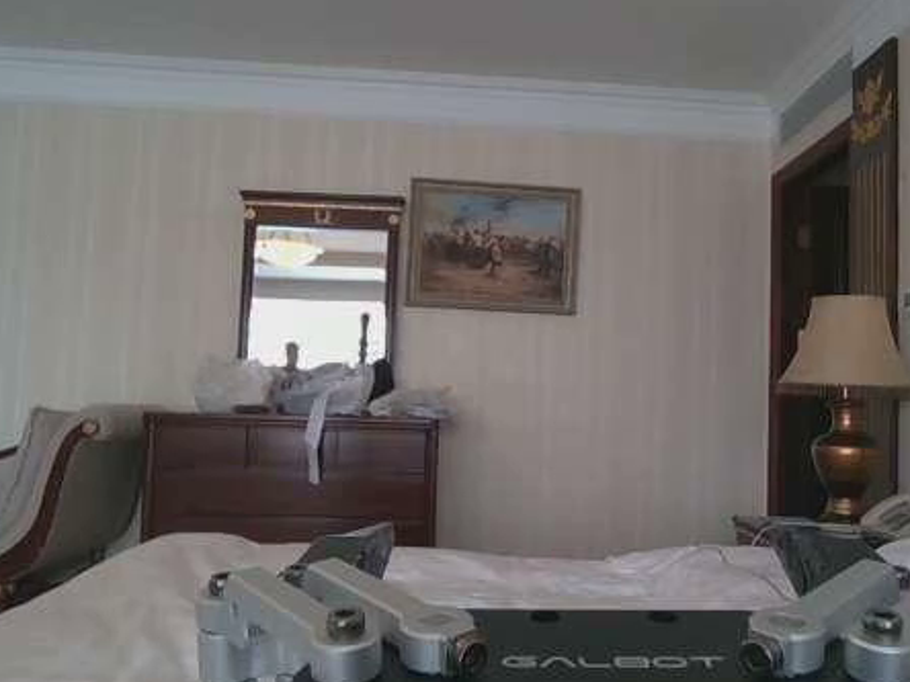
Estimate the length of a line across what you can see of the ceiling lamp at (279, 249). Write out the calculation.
Physical span ≈ 30.7 cm
Edges: (255, 249), (322, 249)
Span in the image = 322 - 255 = 67 px
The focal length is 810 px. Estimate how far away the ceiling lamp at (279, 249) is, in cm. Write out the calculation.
Depth = focal length * physical span / span in the image = 810 * 30.7 / 67 = 371.1 cm
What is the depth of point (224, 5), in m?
3.178
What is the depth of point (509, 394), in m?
3.811
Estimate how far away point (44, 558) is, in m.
2.894
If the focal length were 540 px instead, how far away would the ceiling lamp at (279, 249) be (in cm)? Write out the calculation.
Depth = focal length * physical span / span in the image = 540 * 30.7 / 67 = 247.4 cm
